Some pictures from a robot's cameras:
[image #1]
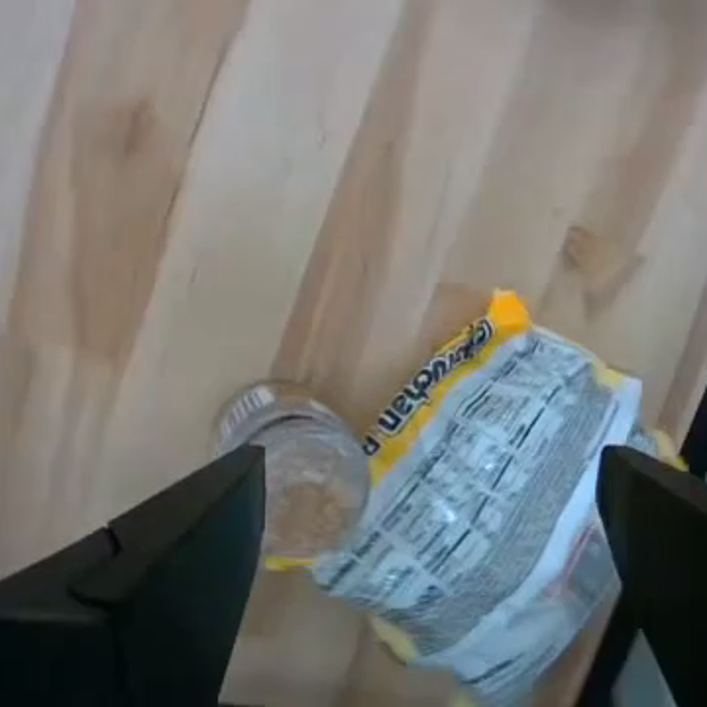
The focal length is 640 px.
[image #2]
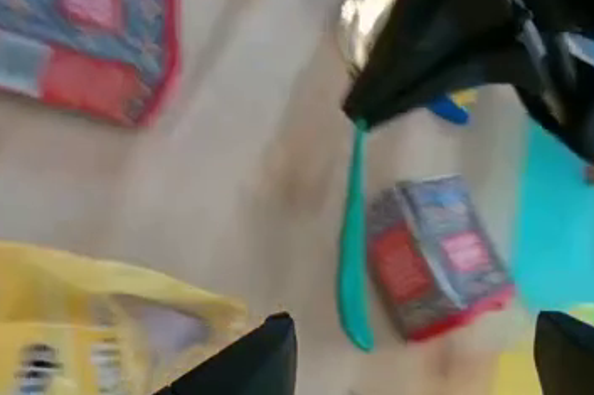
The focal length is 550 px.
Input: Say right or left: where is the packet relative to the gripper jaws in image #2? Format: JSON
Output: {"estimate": "left"}
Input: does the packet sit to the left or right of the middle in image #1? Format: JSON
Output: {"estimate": "right"}
